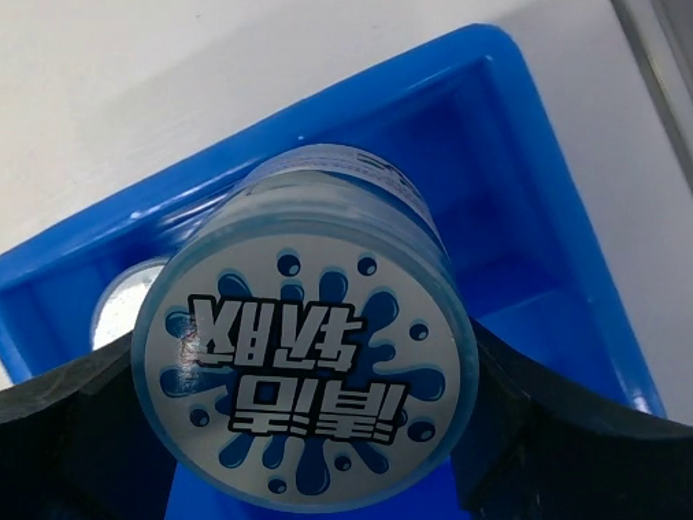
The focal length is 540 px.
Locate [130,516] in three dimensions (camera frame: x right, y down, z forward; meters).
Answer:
(-0.042, 0.050, 0.105)

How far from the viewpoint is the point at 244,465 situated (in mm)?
103

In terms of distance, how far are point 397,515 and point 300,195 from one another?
0.200 m

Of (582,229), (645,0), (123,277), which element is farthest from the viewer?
(645,0)

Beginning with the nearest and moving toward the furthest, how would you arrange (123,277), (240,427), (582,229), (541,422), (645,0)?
(541,422), (240,427), (582,229), (123,277), (645,0)

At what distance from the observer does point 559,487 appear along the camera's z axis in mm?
70

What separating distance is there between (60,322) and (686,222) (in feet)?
0.877

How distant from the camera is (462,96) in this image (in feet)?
0.697

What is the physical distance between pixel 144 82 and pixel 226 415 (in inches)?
7.83

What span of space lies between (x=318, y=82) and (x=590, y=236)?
0.138 meters

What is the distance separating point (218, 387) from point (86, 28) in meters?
0.221

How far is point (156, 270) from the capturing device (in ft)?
0.603

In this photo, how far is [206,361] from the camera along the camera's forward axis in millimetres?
95

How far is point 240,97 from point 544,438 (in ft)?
0.694

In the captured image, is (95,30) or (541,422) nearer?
(541,422)

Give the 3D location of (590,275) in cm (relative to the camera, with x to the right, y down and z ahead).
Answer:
(7.5, 0.5, 16.5)

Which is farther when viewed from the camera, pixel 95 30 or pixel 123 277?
pixel 95 30

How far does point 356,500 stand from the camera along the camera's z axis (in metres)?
0.105

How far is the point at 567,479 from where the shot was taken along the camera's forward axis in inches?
2.66

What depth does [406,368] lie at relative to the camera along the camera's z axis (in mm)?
95

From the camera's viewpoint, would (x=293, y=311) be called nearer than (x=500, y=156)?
Yes

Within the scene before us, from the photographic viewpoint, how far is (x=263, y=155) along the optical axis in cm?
16.6

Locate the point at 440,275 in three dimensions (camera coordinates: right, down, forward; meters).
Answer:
(0.016, 0.003, 0.091)
